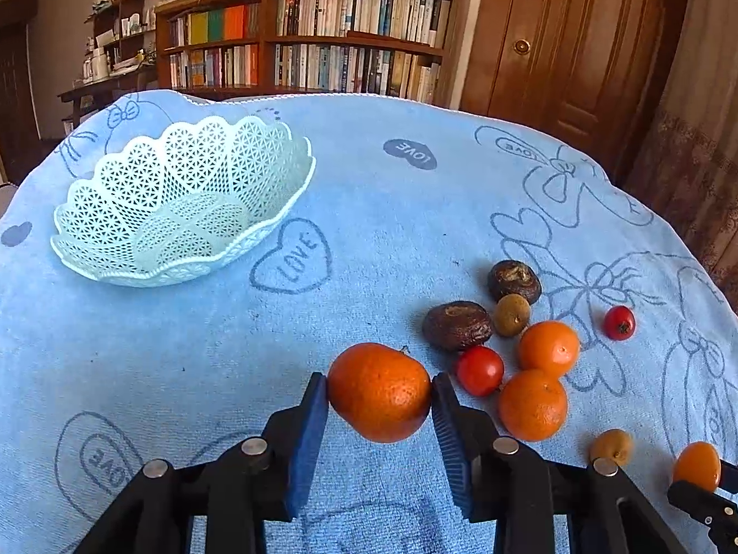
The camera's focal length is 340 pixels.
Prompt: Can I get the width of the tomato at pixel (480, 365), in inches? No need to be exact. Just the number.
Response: 1

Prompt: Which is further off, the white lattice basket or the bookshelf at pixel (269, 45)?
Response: bookshelf

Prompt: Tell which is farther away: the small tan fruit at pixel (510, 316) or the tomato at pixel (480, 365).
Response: small tan fruit

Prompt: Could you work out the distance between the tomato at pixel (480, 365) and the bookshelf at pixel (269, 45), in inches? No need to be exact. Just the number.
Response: 64

